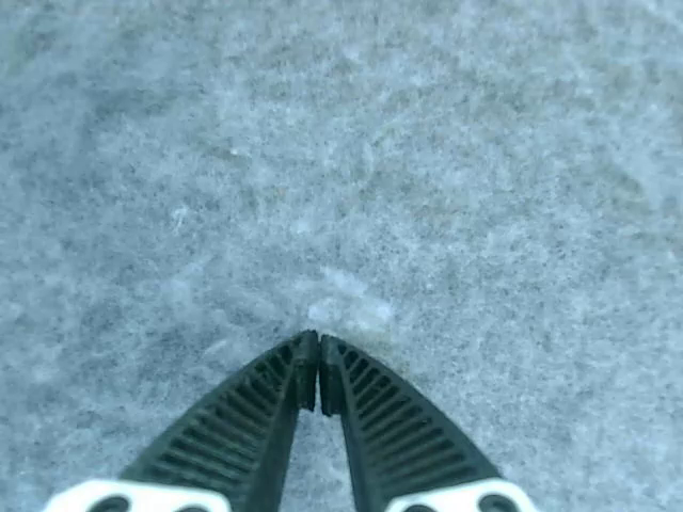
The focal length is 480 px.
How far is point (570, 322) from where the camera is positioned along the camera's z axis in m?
0.136

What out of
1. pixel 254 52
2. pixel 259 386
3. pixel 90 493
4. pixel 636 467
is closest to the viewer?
pixel 90 493

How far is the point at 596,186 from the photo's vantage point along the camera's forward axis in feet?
0.462

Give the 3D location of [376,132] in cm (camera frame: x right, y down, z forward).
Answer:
(0.7, -3.8, 14.6)

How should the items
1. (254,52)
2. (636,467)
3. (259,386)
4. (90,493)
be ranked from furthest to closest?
1. (254,52)
2. (636,467)
3. (259,386)
4. (90,493)

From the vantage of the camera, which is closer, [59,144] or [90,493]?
[90,493]

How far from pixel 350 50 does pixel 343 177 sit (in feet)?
0.132

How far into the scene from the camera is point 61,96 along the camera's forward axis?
151 mm

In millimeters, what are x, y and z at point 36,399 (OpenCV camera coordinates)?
(-91, 41, 139)

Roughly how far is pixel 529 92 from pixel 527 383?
0.086m

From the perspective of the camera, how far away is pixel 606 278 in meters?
0.137

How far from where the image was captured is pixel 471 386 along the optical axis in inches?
5.30

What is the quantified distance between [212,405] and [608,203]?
120mm

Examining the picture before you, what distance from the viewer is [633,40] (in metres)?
0.146

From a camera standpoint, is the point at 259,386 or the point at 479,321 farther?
the point at 479,321

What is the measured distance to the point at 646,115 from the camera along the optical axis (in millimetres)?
142

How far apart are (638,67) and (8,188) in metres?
0.195

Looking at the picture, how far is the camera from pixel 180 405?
0.137 metres

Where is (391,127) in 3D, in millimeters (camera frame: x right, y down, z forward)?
(11, -39, 146)

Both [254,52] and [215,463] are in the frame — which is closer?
[215,463]

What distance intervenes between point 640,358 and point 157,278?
0.139 m

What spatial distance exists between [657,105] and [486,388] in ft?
0.321

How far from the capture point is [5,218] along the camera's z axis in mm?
147
